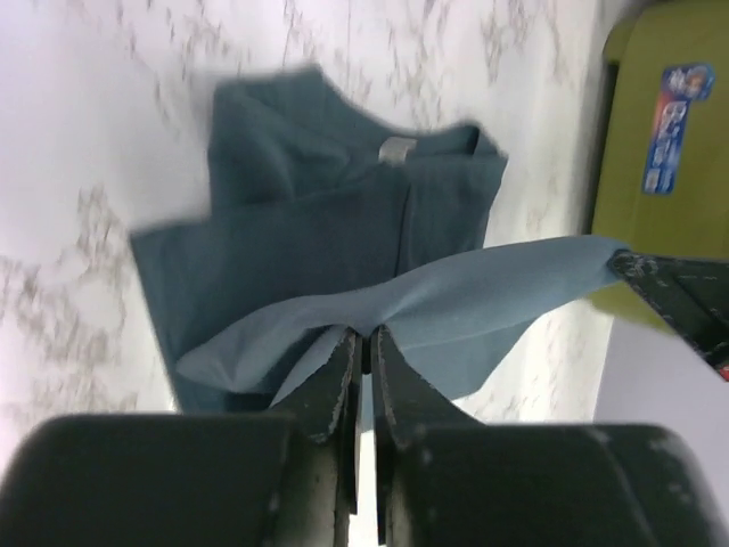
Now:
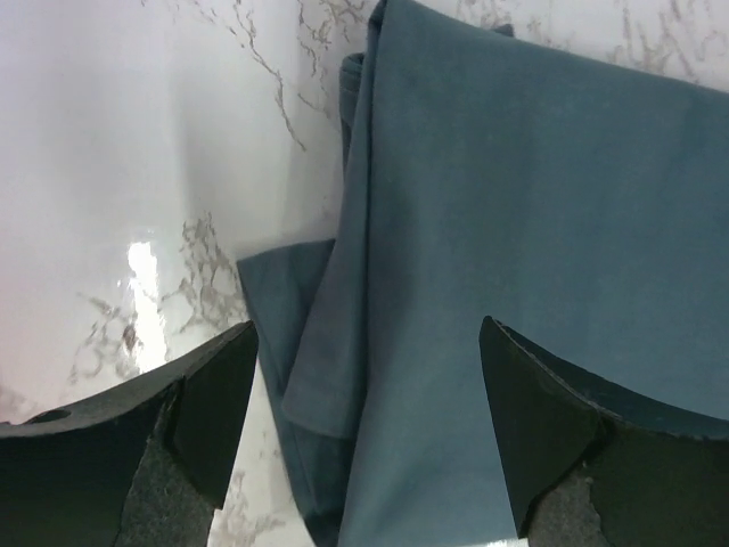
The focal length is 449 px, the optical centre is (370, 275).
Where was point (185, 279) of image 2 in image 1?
[82, 235]
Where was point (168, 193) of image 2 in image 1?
[65, 164]
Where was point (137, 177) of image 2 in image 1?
[36, 149]
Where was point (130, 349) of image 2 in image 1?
[33, 296]
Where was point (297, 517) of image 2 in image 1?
hidden
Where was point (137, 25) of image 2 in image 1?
[31, 22]
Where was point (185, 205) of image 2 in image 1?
[81, 174]
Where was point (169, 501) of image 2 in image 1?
on the gripper
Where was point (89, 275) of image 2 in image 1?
out of view
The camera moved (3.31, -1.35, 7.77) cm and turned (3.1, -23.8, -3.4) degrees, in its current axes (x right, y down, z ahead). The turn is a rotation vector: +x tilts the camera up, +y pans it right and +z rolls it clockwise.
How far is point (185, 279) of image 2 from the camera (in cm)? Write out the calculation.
Match in image 1: (82, 235)
Lens distortion: small
Without the rotation = (82, 235) rotated by (-3.1, 23.8, 3.4) degrees = (302, 254)
Disparity in x = 302 - 185 = 117 px
Pixels from centre = 302 - 370 = -68 px
Depth = (focal length · move right - pixels from centre · move ahead) / disparity = (449 · 3.31 - (-68) · 7.77) / 117 = (1486.19 - (-528.36)) / 117 = 2014.55 / 117 = 17.2 cm
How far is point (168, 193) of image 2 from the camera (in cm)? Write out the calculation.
Match in image 1: (65, 164)
Lens distortion: small
Without the rotation = (65, 164) rotated by (-3.1, 23.8, 3.4) degrees = (294, 195)
Disparity in x = 294 - 168 = 126 px
Pixels from centre = 294 - 370 = -76 px
Depth = (focal length · move right - pixels from centre · move ahead) / disparity = (449 · 3.31 - (-76) · 7.77) / 126 = (1486.19 - (-590.52)) / 126 = 2076.71 / 126 = 16.5 cm
